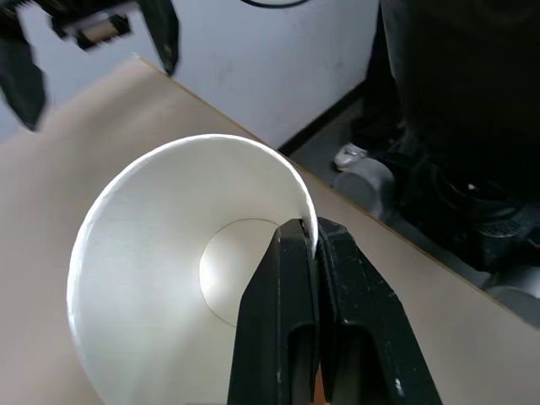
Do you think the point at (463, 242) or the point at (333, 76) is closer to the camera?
The point at (463, 242).
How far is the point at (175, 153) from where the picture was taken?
About 3.7 inches.
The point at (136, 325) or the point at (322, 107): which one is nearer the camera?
The point at (136, 325).
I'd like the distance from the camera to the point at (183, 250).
About 5.4 inches.
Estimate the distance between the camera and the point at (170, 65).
About 6.7 inches.
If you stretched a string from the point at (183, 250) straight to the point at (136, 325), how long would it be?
About 1.5 inches.
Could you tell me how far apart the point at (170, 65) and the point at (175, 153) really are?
About 3.8 inches.
